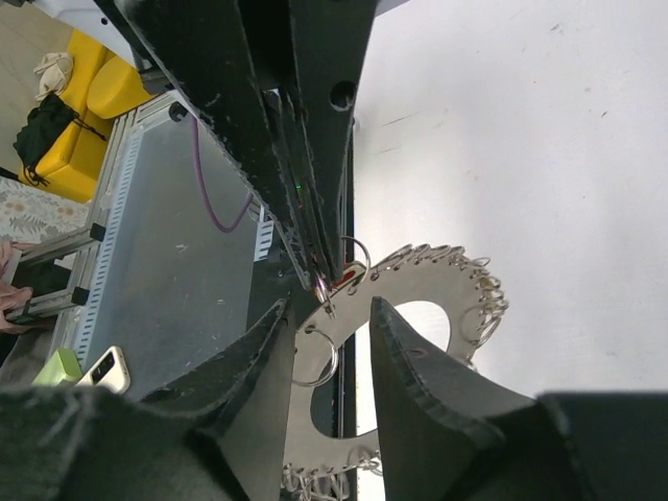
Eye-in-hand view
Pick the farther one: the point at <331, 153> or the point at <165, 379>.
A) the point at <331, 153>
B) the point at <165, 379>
B)
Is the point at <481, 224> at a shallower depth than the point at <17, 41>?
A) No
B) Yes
B)
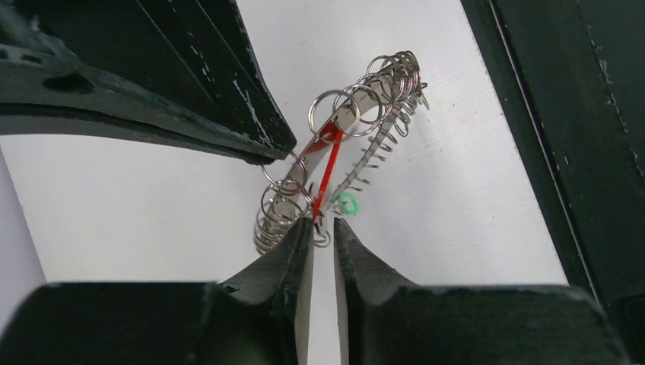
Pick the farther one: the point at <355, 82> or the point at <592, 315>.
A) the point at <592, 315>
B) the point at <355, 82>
B)
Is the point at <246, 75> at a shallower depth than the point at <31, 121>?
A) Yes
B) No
B)
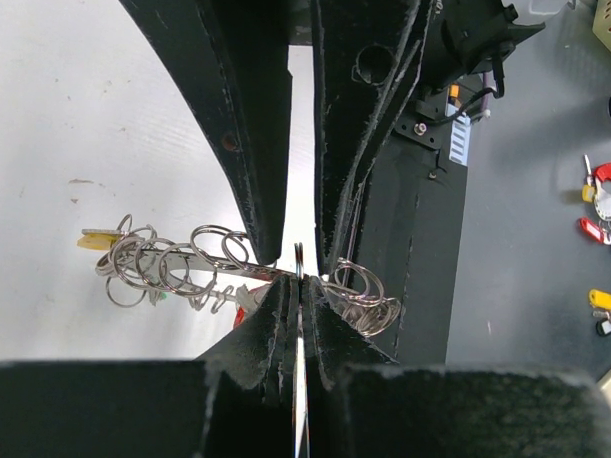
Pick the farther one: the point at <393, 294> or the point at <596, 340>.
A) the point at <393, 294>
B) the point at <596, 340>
B)
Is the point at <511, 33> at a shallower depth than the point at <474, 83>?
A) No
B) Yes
B)
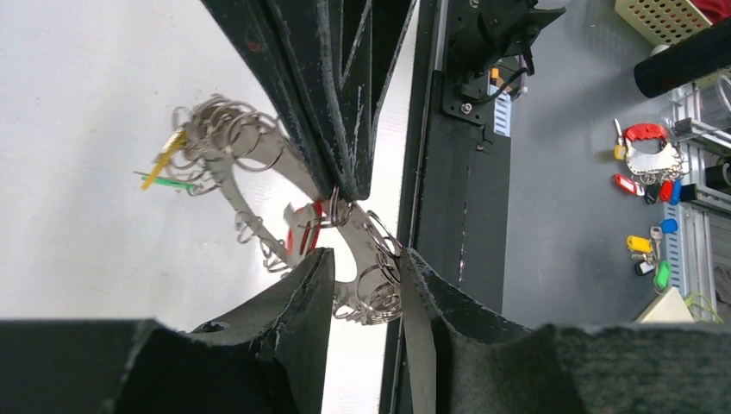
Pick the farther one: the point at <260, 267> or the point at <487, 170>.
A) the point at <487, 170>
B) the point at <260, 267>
A)
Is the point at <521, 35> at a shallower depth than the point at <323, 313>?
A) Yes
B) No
B)
